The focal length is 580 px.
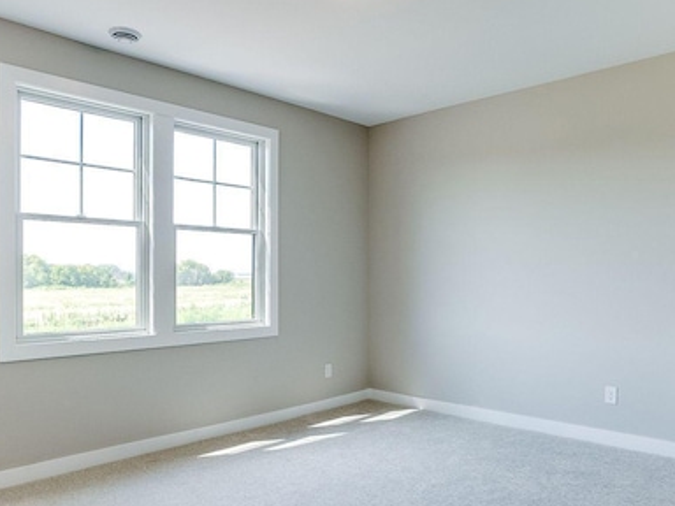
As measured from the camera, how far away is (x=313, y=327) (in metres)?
5.03

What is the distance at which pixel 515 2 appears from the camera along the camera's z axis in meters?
3.09

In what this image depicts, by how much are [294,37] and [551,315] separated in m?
2.69

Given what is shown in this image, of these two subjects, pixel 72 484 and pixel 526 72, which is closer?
pixel 72 484

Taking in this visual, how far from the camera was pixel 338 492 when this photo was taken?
10.2 ft

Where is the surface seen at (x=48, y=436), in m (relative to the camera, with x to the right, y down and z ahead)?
(-1.71, 1.09, 3.40)

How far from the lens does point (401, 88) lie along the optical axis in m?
4.50

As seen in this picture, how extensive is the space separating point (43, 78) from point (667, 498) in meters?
4.22

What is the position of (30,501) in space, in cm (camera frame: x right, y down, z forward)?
(-160, 130, 298)

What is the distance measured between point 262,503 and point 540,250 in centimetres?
275

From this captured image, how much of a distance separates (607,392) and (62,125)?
4035 mm

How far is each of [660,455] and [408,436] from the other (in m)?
1.66

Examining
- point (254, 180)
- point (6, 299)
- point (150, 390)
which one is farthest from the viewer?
point (254, 180)

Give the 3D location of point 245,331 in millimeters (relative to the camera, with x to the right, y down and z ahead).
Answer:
(-715, 612, 4479)

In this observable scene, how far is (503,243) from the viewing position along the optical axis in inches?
182

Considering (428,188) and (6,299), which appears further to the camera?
(428,188)

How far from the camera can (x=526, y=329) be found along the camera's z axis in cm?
446

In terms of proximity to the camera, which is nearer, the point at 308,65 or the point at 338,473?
the point at 338,473

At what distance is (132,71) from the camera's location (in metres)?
3.90

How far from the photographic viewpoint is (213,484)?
10.6ft

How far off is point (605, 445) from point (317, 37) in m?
3.33

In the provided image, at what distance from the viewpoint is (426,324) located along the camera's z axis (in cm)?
511

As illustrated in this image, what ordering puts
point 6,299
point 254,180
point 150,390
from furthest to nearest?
point 254,180, point 150,390, point 6,299
